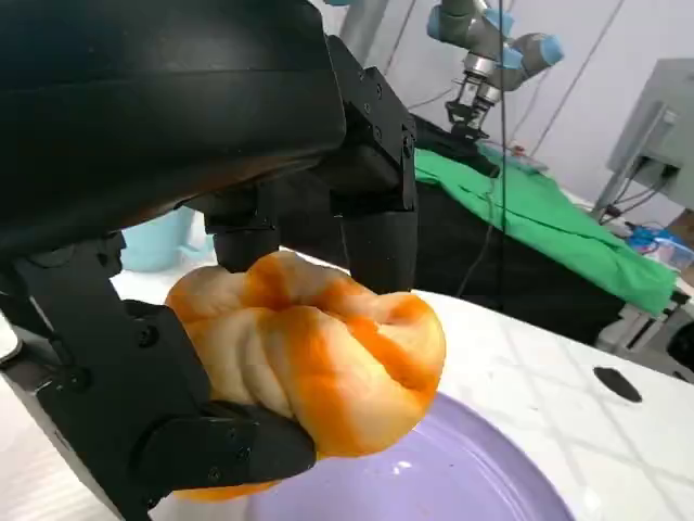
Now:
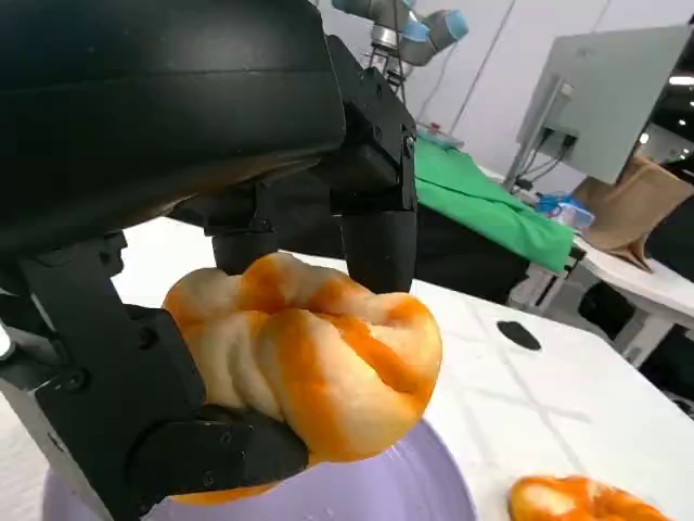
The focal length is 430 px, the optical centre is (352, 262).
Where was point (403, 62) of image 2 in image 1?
[493, 88]
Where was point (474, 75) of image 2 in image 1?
[561, 97]
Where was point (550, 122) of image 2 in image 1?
[648, 150]
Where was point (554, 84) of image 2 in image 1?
[656, 110]
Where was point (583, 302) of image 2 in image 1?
[675, 342]
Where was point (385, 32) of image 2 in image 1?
[479, 60]
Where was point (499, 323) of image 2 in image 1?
[596, 370]
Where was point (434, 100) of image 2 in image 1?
[517, 121]
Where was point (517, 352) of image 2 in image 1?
[618, 403]
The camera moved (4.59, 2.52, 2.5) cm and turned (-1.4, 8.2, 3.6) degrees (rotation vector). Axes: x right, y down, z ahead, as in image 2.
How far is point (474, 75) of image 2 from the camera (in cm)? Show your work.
In image 1: (561, 97)
Lens distortion: small
Without the rotation = (561, 97) rotated by (1.4, -8.2, -3.6) degrees = (481, 84)
Disparity in y = 84 - 75 = 9 px, too small to triangulate
Estimated depth ~ 192.5 cm
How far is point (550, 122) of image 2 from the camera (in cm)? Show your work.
In image 1: (648, 150)
Lens distortion: small
Without the rotation = (648, 150) rotated by (1.4, -8.2, -3.6) degrees = (559, 133)
Disparity in y = 133 - 122 = 11 px
Pixels from centre = 133 - 262 = -129 px
Depth = (focal length * move down - pixels from centre * move ahead) / disparity = (430 * 2.52 - (-129) * 2.5) / 11 = (1083.6 - (-322.5)) / 11 = 1406.1 / 11 = 127.8 cm
